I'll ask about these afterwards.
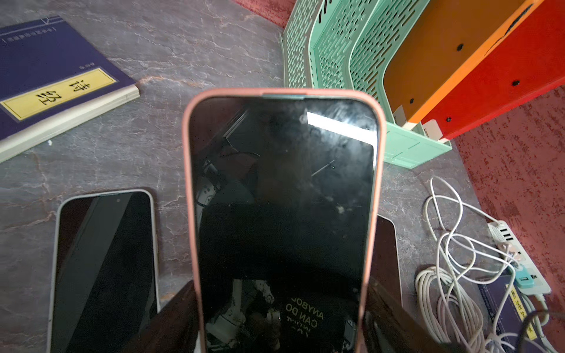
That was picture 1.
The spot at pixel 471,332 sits 33 cm from the camera.
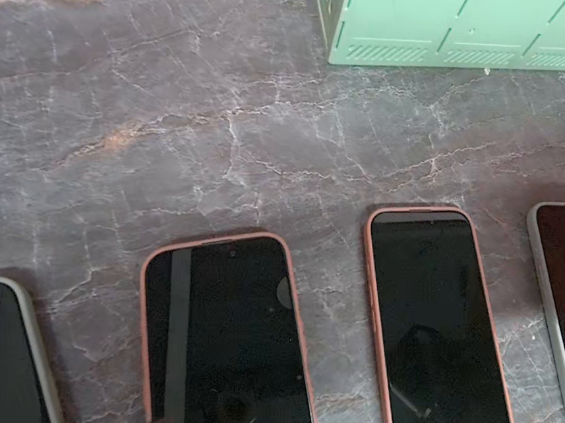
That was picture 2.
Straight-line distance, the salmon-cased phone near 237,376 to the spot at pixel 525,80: 31 cm.
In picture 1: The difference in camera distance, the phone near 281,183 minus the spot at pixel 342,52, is -29 cm.
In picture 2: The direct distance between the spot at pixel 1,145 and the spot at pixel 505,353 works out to 30 cm.
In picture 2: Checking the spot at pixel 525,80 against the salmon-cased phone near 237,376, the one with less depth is the salmon-cased phone near 237,376.
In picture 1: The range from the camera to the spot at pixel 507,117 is 58 cm.
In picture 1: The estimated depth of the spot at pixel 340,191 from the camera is 8 cm.
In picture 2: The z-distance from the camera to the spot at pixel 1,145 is 28 cm.
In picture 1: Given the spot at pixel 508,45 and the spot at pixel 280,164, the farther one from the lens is the spot at pixel 508,45.
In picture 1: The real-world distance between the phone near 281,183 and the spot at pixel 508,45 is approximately 45 cm.
